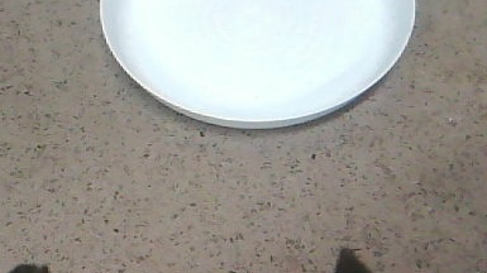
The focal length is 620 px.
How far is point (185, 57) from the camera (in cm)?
36.6
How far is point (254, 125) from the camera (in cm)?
32.7
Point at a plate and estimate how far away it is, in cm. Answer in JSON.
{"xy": [256, 10], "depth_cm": 38.3}
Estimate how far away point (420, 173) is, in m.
0.32
